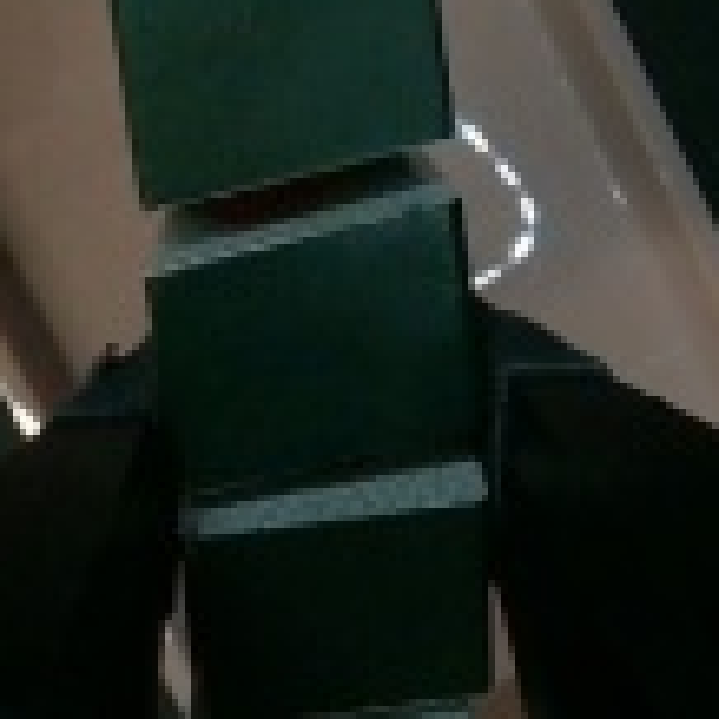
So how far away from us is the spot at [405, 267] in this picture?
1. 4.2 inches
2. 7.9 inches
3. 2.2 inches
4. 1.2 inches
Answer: 1
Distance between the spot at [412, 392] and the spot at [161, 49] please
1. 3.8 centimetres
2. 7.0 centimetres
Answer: 1
